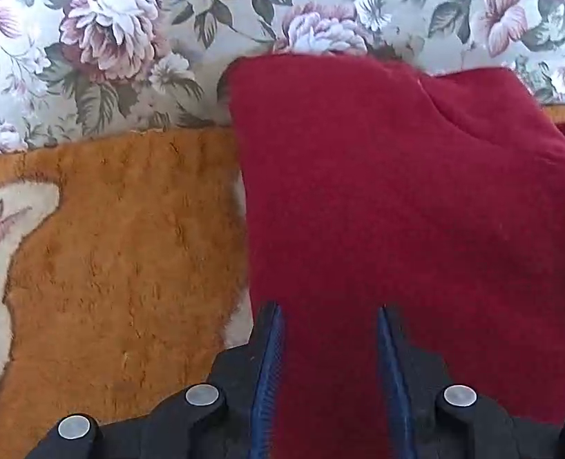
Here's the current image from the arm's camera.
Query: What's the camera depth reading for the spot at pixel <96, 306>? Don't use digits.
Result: nine inches
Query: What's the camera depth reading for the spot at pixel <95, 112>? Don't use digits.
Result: twelve inches
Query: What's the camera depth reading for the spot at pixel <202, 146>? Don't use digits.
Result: twelve inches
